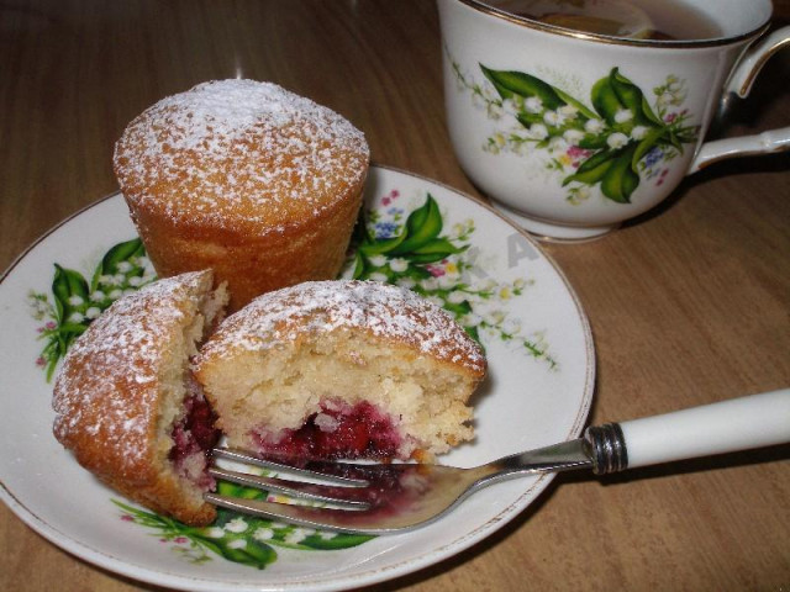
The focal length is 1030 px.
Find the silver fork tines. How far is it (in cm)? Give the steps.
Pixel: (375, 489)
Edges: (209, 500), (590, 463)
Size in the image = √((590 − 209)² + (500 − 463)²) = 383 px
Real size ≈ 8.7 cm
Depth = focal length × real size / size in the image = 1030 × 8.7 / 383 = 23.4 cm
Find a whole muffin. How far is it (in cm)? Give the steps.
Pixel: (242, 184)
Edges: (114, 162), (358, 206)
Size in the image = √((358 − 114)² + (206 − 162)²) = 248 px
Real size ≈ 6.5 cm
Depth = focal length × real size / size in the image = 1030 × 6.5 / 248 = 27.0 cm
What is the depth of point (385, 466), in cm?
24.4
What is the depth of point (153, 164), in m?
0.268
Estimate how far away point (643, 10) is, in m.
0.308
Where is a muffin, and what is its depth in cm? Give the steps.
Pixel: (341, 374)
Edges: (193, 366), (482, 379)
Size in the image = √((482 − 193)² + (379 − 366)²) = 289 px
Real size ≈ 6.9 cm
Depth = focal length × real size / size in the image = 1030 × 6.9 / 289 = 24.6 cm
